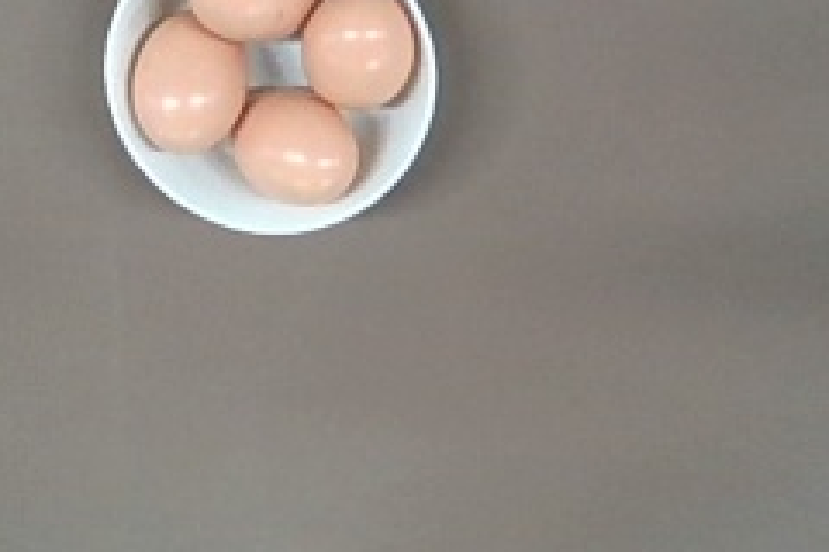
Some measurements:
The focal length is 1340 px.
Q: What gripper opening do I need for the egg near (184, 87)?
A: 39 millimeters
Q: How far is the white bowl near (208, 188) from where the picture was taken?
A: 498 millimeters
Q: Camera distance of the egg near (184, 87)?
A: 475 millimeters
